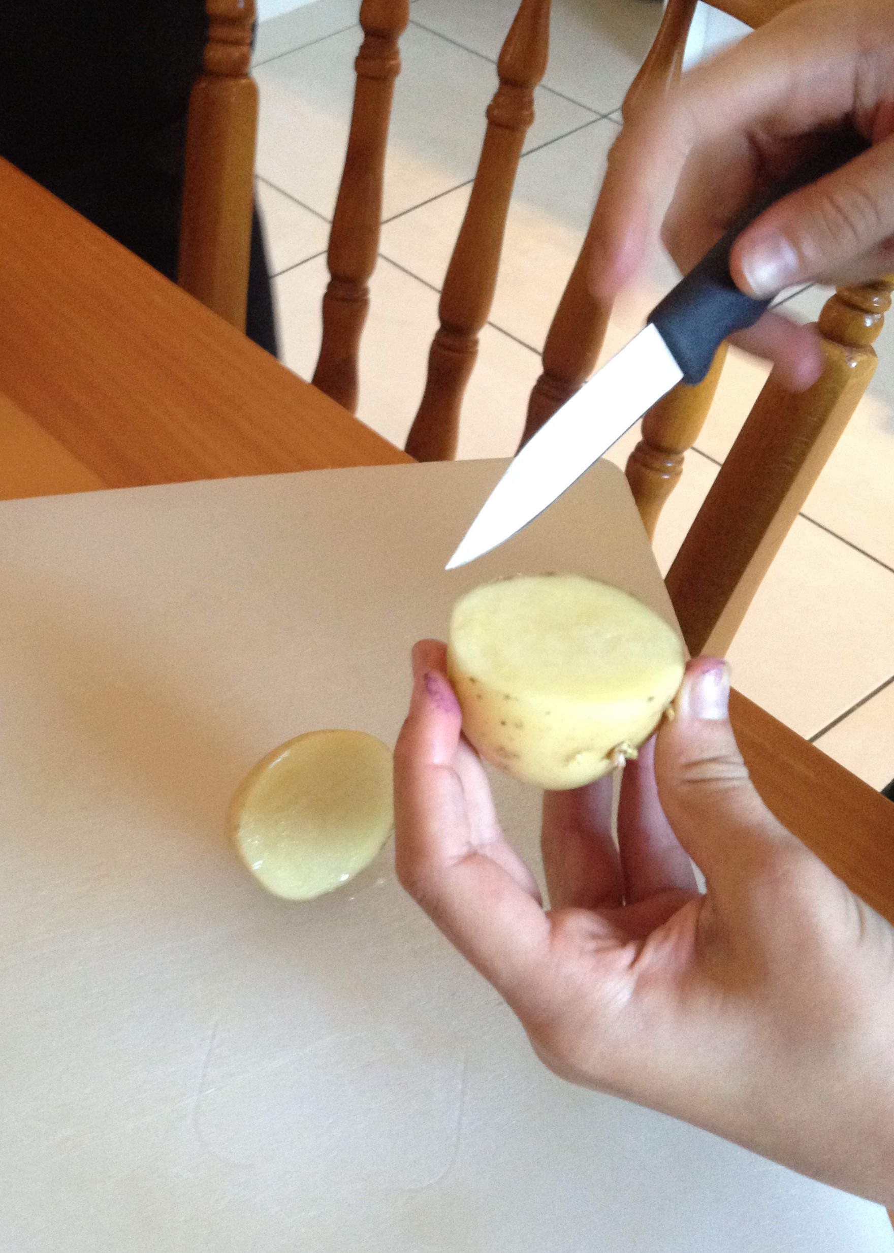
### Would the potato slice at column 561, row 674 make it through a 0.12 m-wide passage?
yes

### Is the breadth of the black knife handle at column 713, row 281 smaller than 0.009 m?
no

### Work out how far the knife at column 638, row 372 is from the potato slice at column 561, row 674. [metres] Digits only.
0.083

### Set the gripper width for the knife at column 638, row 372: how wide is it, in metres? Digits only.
0.016

